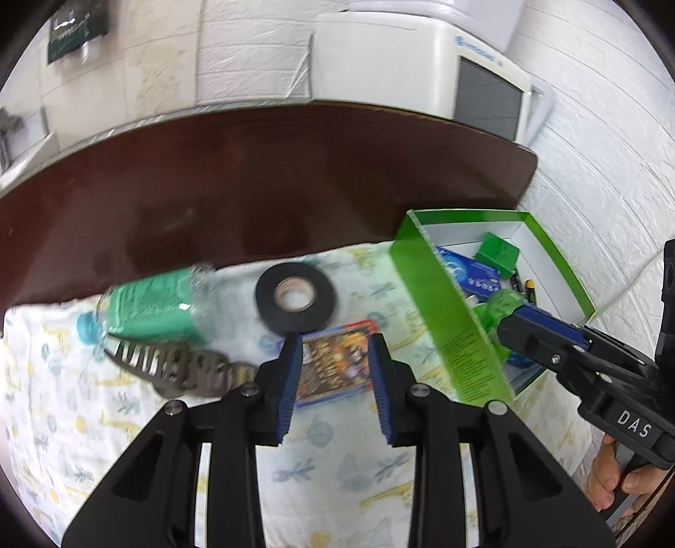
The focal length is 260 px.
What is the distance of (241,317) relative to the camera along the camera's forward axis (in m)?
0.220

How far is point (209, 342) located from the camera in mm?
184

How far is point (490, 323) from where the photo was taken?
189mm

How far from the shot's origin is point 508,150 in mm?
238

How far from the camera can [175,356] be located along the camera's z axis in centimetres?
14.9

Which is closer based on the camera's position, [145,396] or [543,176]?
[145,396]

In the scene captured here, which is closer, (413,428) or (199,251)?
(413,428)

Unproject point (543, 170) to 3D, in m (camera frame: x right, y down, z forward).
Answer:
(0.327, -0.173, 0.296)

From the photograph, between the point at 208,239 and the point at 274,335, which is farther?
the point at 274,335

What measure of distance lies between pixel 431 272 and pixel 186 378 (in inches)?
8.77

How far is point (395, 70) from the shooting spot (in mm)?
233

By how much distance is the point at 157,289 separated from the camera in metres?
0.153

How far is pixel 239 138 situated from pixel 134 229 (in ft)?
0.358

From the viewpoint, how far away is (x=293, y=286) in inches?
9.15

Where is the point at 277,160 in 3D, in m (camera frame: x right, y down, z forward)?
(-0.045, -0.083, 0.167)

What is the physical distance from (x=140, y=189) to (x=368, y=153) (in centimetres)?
17.5

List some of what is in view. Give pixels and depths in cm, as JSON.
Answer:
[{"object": "hair clip", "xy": [177, 369], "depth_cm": 14.5}, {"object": "bottle", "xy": [148, 301], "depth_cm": 14.7}, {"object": "dark wooden table", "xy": [269, 186], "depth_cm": 18.1}]

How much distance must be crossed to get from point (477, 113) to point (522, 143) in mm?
138
